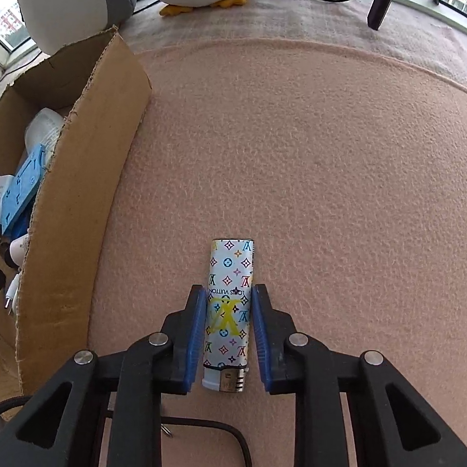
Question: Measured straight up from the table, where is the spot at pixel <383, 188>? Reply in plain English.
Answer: The spot at pixel <383, 188> is 0.000 meters above the table.

